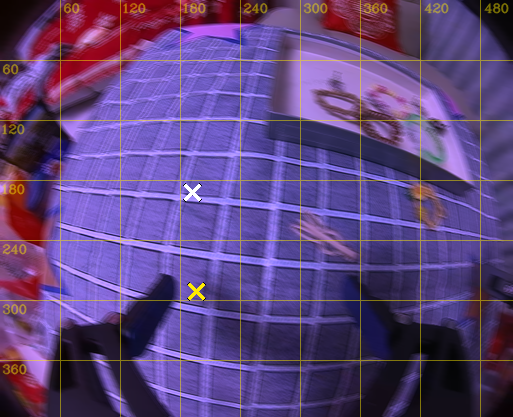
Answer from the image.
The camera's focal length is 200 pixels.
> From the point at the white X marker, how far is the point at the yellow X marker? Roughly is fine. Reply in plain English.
About 8 cm, straight-line.
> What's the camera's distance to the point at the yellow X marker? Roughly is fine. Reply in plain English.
Maybe 13 cm.
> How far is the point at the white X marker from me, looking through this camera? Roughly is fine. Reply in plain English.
It's about 15 cm away.
